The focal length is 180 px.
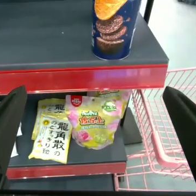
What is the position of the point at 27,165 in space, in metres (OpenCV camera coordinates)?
(-0.240, 0.229, 0.595)

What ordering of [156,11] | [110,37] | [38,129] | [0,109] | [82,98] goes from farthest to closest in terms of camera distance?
[156,11], [38,129], [82,98], [110,37], [0,109]

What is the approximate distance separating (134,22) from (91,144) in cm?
45.1

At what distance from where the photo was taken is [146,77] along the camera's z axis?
12.33 inches

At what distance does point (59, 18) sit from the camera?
41.7 centimetres

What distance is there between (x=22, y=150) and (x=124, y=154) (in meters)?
0.359

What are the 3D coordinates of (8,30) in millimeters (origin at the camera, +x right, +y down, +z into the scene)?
(-194, -146, 375)

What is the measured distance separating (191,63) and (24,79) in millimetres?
2009

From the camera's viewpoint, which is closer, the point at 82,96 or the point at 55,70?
the point at 55,70

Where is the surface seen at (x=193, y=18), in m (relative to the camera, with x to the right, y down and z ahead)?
(1.247, -1.048, 2.544)

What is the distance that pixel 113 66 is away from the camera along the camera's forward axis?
0.978 feet

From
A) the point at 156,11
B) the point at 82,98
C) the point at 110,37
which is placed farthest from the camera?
the point at 156,11

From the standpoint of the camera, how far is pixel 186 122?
104 millimetres

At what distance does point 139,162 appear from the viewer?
111.4 cm

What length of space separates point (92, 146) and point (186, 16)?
2.620 meters

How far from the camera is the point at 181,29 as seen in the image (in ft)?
7.753

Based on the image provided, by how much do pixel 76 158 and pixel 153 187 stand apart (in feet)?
2.089

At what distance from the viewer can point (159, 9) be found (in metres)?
2.655

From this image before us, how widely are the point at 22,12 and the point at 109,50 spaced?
302mm

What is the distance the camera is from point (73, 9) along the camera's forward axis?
1.519 ft

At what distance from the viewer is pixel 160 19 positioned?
8.179 feet

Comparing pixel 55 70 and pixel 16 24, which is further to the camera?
pixel 16 24

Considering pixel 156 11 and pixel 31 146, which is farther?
pixel 156 11
